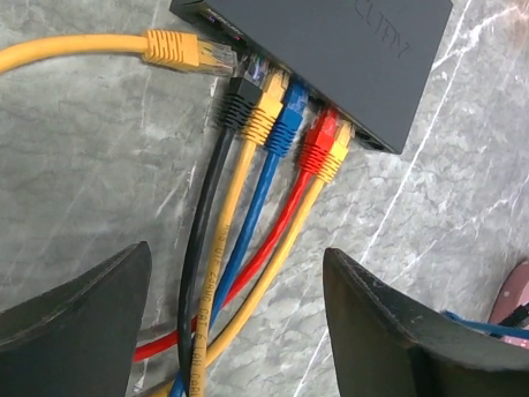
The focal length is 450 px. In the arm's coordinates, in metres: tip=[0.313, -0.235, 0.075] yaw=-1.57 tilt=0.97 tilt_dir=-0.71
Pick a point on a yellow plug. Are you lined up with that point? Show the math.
Yellow plug: at (175, 50)
Spot straight below the gripper: (141, 222)
Gap right in the image ≈ 0.010 m
Gap up in the image ≈ 0.070 m
Image right, in the arm's axes = (cos(yaw), sin(yaw)) = (cos(-1.57), sin(-1.57)) = (0.001, -1.000)
Image up, in the arm's axes = (-sin(yaw), cos(yaw)) = (1.000, 0.001)
Move = gap right * image right + gap up * image up = 0.010 * (0.001, -1.000) + 0.070 * (1.000, 0.001) = (0.070, -0.010) m
Goal = tip + move = (0.313, -0.235) + (0.070, -0.010) = (0.383, -0.245) m
Distance to move = sqrt(0.070^2 + (-0.010)^2) = 0.071 m
Lined up (within 0.02 m)? 0.071 >= 0.02, so no
